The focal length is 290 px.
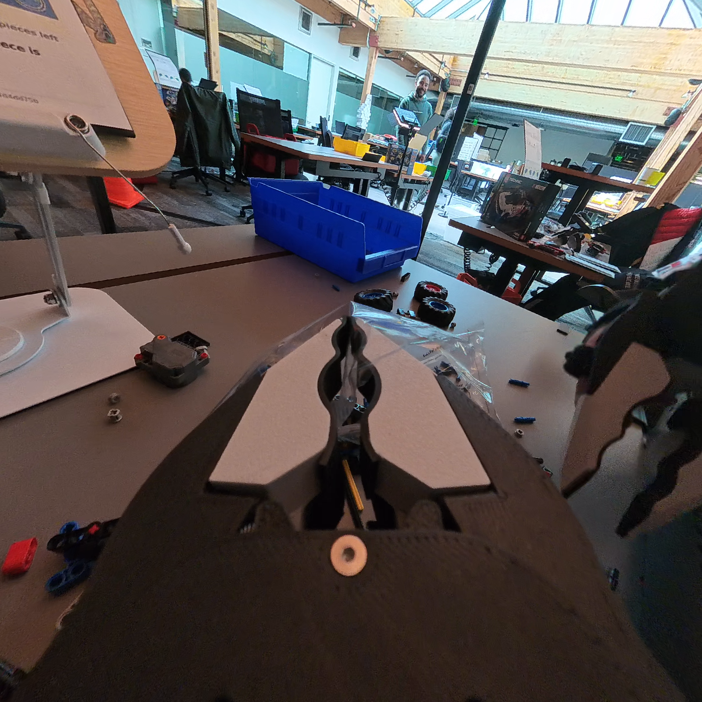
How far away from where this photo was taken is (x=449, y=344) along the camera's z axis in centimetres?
24.6

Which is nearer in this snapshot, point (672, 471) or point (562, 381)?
point (672, 471)

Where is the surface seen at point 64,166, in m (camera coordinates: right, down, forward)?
(-0.188, -0.122, 0.194)

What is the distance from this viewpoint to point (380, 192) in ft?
15.35

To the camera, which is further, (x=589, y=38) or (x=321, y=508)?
(x=589, y=38)

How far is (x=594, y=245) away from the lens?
162.0 centimetres

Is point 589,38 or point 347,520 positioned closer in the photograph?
point 347,520

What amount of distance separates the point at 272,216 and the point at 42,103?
1.308 ft

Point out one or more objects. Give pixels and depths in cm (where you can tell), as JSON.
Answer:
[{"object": "grey table", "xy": [235, 311], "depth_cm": 37.4}, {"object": "crinkly see-through plastic bag", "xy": [437, 342]}]

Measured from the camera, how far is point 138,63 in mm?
240

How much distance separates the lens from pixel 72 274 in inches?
14.40

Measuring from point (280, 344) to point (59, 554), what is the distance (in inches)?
8.90

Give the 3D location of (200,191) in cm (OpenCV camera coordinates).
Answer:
(-180.2, -192.0, 353.6)

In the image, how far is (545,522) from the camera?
0.188 feet

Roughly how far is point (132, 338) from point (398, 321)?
0.863ft

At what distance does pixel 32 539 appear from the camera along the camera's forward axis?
0.509ft

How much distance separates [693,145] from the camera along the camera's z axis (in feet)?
8.33

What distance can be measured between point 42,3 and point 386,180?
3.17m
